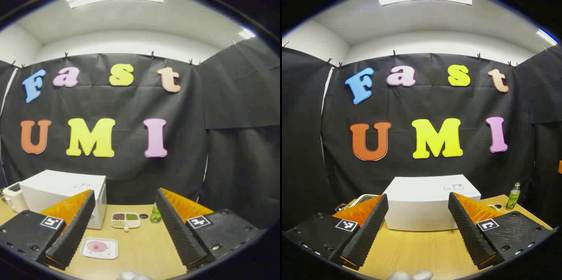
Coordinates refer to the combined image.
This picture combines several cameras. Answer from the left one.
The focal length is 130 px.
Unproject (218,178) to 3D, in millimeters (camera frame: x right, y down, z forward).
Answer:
(607, 319, 782)

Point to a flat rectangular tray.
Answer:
[99, 248]

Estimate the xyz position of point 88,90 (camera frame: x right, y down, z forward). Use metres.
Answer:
(-0.390, -0.448, 0.854)

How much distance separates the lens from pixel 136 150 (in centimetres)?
90.3

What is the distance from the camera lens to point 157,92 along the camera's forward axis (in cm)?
96.3

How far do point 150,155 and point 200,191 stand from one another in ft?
2.003

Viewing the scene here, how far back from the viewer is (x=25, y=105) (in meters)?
0.615

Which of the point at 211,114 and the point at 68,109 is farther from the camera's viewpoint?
the point at 211,114

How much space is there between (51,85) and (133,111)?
2.328 ft

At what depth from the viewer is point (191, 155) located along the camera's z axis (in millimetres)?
959

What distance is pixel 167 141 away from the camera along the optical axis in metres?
0.942

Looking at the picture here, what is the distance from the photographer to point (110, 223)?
1.684 ft

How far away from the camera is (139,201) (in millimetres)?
885

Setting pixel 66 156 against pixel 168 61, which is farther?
pixel 168 61

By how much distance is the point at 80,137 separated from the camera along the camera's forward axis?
813mm

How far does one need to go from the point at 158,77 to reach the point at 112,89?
0.430 metres

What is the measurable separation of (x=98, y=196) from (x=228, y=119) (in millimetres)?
974

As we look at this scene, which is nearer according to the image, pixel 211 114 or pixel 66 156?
pixel 66 156
